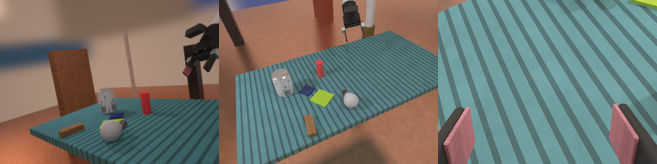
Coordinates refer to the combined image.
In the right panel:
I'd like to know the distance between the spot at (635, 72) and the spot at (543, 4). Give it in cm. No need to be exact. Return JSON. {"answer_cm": 18}
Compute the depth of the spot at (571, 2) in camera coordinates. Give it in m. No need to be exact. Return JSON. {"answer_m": 0.36}
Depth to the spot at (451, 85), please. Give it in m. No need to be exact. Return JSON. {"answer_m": 0.32}
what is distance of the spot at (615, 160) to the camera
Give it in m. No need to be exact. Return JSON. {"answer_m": 0.24}
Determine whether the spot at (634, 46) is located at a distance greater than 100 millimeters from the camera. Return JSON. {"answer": true}
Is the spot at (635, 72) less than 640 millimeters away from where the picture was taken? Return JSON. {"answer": true}
